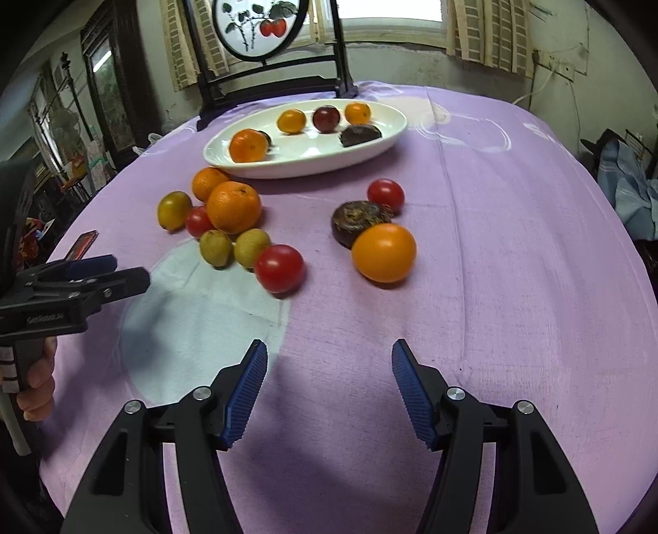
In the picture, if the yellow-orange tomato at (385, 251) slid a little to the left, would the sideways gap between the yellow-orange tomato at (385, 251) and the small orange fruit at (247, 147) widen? no
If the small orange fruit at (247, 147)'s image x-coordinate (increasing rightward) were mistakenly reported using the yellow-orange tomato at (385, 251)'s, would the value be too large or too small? too large
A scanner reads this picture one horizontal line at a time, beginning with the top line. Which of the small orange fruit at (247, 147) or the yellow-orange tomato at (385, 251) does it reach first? the small orange fruit
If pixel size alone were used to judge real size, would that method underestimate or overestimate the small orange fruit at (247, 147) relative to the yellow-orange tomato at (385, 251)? underestimate
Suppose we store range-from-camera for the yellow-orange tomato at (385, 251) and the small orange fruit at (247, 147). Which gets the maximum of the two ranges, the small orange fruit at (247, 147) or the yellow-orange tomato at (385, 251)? the small orange fruit
